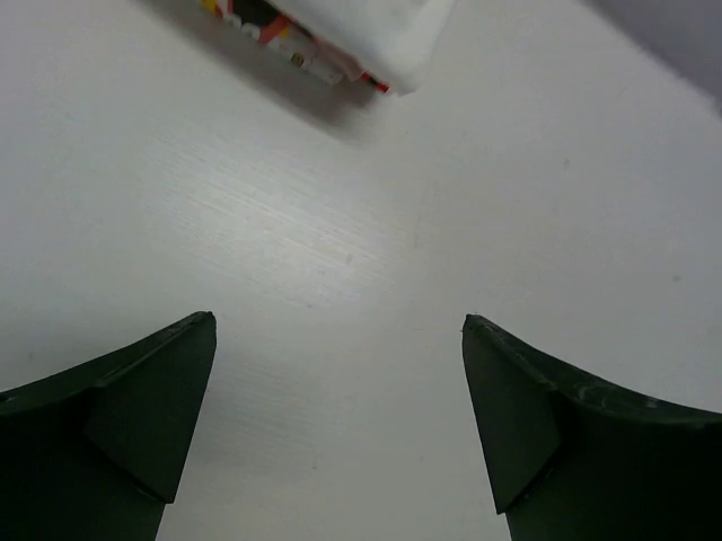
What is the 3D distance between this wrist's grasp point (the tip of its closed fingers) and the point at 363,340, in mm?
228

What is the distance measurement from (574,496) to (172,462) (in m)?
0.10

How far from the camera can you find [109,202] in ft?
1.01

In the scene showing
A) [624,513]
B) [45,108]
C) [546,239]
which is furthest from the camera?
[546,239]

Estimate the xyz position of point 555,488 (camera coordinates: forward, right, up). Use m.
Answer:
(0.081, 0.037, -0.039)

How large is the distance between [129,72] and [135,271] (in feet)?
0.46

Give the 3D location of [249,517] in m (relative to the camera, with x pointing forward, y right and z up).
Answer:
(0.341, -0.080, -0.189)

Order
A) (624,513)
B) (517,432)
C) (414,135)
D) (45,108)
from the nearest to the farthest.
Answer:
(624,513) → (517,432) → (45,108) → (414,135)

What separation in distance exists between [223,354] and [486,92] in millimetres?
332

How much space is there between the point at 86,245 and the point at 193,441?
0.16 m

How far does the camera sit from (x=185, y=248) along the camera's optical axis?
32.5cm

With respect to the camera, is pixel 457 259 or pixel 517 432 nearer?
pixel 517 432

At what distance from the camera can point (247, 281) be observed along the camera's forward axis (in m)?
0.34

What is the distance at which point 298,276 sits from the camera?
354mm

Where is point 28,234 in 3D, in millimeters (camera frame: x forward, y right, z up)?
(292, -216, 27)

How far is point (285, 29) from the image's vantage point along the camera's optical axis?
0.32 m

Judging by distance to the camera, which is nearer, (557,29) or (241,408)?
(241,408)

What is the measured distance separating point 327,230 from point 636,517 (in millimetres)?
314

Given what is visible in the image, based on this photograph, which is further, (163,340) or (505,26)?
(505,26)

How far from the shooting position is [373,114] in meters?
0.38

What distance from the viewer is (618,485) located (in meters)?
0.06

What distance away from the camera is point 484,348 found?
0.403 ft

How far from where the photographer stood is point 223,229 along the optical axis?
334mm

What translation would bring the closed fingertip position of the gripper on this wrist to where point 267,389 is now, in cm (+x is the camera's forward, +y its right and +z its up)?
(19.7, -6.1, -7.3)

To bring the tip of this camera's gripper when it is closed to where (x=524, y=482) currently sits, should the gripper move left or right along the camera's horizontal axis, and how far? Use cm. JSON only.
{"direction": "right", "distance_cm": 4.2}

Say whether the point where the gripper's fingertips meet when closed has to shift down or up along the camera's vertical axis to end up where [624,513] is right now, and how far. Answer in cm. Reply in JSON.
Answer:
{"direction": "down", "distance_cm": 1.8}

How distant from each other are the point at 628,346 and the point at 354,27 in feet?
1.42
